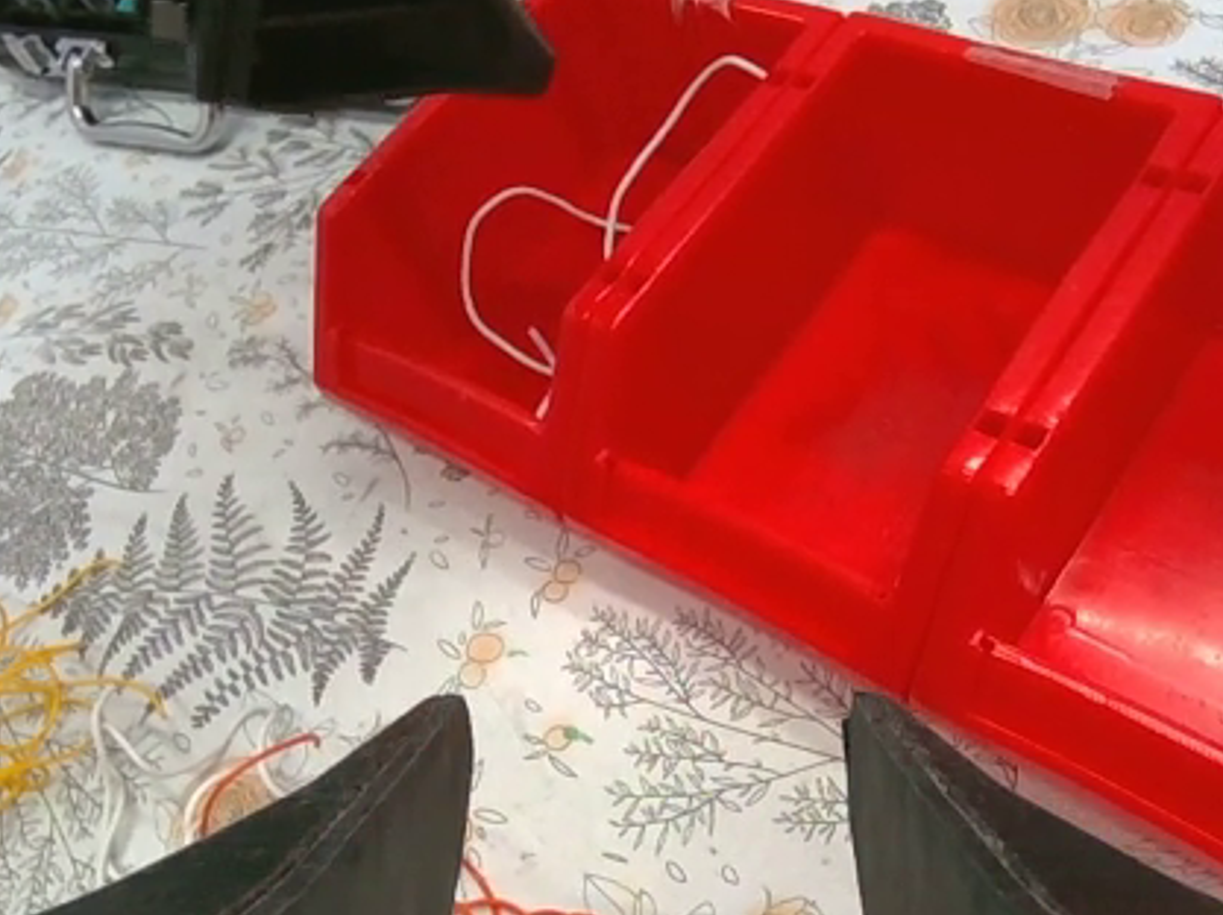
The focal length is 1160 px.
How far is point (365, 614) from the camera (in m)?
0.394
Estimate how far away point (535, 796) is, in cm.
34.6
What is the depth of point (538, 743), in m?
0.354
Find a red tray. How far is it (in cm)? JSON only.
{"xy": [1139, 417], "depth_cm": 33.1}
